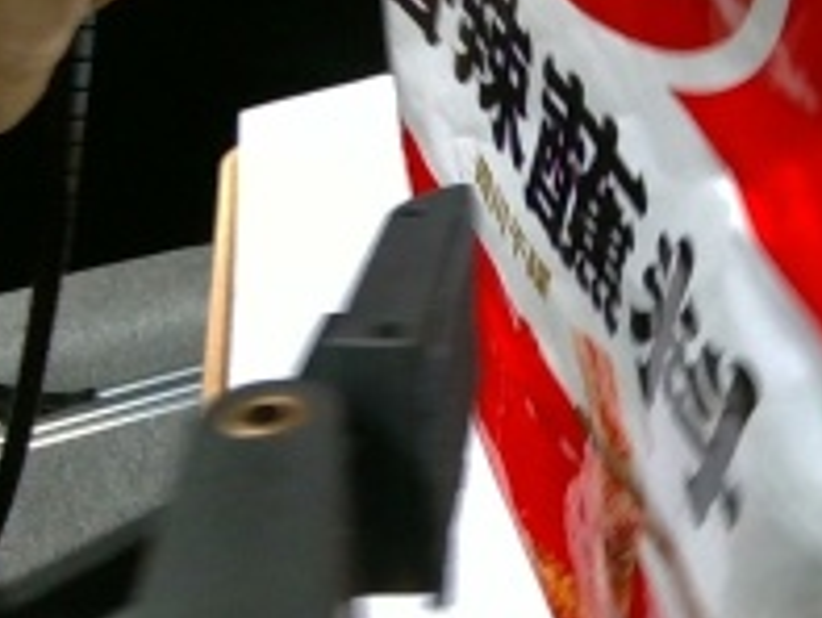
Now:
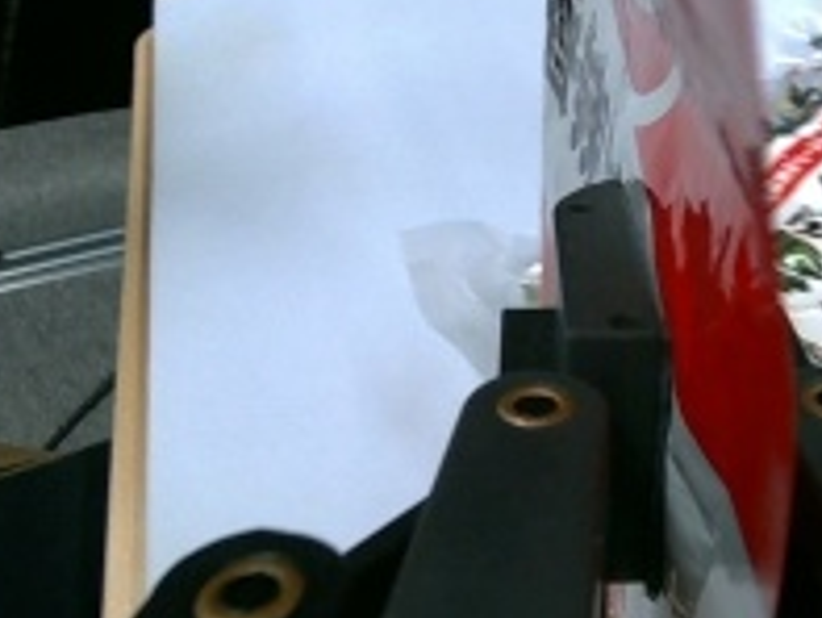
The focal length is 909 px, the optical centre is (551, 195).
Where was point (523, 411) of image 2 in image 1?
on the gripper
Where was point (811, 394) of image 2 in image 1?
on the gripper
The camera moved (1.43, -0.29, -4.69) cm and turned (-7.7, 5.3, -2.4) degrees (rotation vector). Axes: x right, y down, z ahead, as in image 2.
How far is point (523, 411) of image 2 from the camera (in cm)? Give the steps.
Same point in image 1: it moves with the camera, so can't triangulate
Depth ≈ 7.5 cm
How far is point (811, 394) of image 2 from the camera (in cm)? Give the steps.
Same point in image 1: it moves with the camera, so can't triangulate
Depth ≈ 7.5 cm
